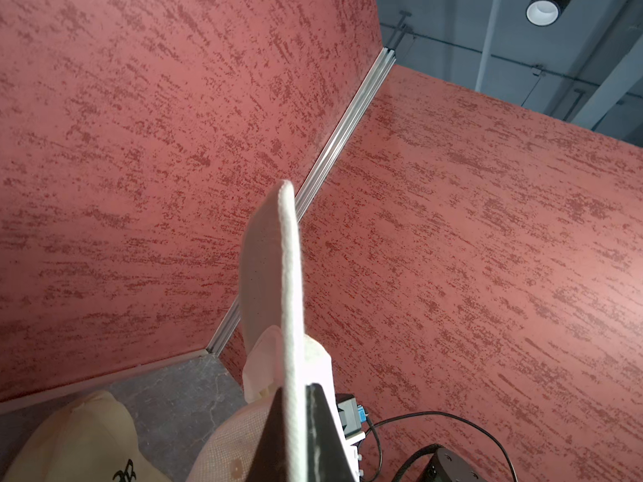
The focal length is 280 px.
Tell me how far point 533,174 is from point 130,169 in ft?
2.558

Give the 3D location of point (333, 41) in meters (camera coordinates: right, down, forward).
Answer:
(0.022, -0.393, 0.590)

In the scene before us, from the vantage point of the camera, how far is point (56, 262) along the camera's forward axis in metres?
0.374

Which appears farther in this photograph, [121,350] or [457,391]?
[457,391]

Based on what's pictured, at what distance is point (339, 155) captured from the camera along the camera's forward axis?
813 millimetres

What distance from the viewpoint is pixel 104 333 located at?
1.676ft

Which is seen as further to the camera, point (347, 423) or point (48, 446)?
point (48, 446)

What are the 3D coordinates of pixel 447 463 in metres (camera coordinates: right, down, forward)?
(0.115, 0.192, 0.270)

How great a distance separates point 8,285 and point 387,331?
2.281ft

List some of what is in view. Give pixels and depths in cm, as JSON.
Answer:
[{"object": "tan cap", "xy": [75, 442], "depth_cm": 33.3}]

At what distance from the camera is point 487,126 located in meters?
0.690

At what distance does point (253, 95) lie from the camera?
498mm

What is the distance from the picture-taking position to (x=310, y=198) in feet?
2.668

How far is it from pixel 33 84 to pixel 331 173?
63.6 centimetres

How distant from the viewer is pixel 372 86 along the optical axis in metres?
0.782

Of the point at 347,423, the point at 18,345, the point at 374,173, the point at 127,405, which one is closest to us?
the point at 347,423

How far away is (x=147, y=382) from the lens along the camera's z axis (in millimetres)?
591

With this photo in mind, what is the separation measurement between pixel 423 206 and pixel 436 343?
0.997ft
